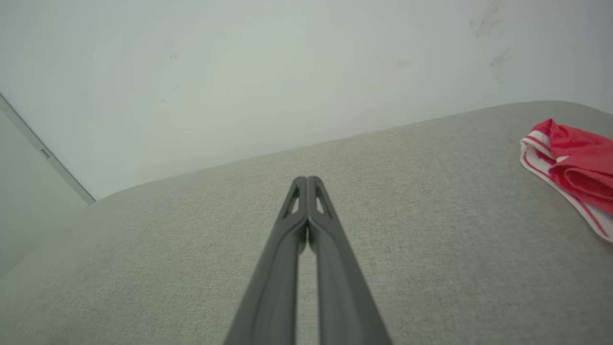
Q: Next, the distance between the spot at (107, 178) and the spot at (211, 235). In metres, please. No need to be exact.
A: 0.89 m
Q: Next, the distance between the spot at (501, 213) and the spot at (397, 281). In metres, please. No need to be exact.
A: 0.12 m
Q: Next, the distance between the spot at (244, 224) and the spot at (77, 199). In metres, please. No need to be exact.
A: 1.08 m
Q: Pick the farther one: the spot at (201, 257) or the spot at (107, 178).
A: the spot at (107, 178)
Q: camera to the spot at (77, 199) distance pls
In metres, please. No need to be exact.
A: 0.94 m
